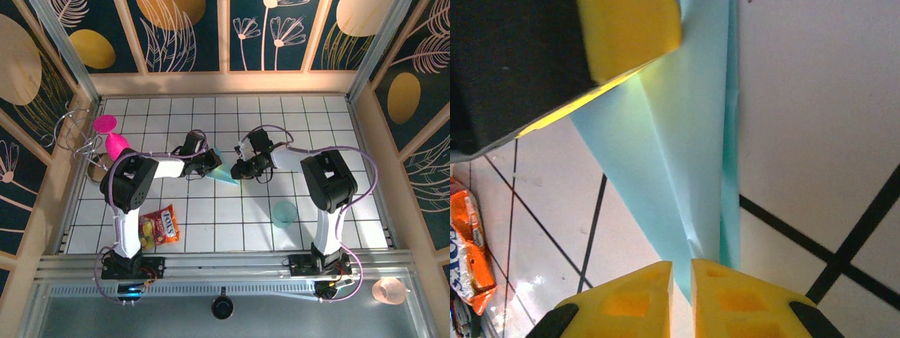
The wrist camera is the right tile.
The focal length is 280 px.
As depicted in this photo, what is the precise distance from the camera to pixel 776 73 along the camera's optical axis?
0.080 meters

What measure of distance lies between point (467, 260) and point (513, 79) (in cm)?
27.5

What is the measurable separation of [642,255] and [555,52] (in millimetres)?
93

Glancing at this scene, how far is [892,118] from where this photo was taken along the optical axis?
0.065 metres

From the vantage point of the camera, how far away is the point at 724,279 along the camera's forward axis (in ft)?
0.244

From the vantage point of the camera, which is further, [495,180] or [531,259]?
[495,180]

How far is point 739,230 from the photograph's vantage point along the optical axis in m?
0.095

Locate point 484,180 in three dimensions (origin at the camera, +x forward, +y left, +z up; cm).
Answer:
(26.0, 18.0, -0.8)

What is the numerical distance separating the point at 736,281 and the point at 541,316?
0.209 meters

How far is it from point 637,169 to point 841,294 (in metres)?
0.085

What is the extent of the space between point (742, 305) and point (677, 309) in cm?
5.6

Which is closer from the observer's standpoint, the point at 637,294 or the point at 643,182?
the point at 637,294

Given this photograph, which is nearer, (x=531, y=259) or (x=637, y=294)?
(x=637, y=294)

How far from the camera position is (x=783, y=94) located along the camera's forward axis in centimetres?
7.9

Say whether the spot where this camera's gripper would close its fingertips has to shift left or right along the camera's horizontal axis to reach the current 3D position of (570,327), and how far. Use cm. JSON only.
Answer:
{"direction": "left", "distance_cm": 2.3}

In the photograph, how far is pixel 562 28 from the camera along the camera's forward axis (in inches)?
2.65

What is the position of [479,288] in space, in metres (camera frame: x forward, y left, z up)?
(0.277, 0.196, -0.118)

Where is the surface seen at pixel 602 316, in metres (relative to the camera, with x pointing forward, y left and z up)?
(0.060, 0.016, -0.031)

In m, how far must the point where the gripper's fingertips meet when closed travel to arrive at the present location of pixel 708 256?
0.014

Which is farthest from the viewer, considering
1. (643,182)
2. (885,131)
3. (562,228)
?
(562,228)

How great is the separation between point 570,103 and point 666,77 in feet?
0.139

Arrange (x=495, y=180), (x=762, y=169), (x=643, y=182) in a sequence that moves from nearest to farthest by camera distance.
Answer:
(x=762, y=169) → (x=643, y=182) → (x=495, y=180)

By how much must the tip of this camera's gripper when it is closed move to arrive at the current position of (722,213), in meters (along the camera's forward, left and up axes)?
(0.004, -0.015, 0.020)

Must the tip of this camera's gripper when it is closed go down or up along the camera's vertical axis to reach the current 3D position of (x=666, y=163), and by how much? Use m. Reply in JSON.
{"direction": "up", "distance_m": 0.038}

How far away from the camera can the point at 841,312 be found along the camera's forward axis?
0.255ft

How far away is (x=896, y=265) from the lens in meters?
0.068

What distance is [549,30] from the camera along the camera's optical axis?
0.067 metres
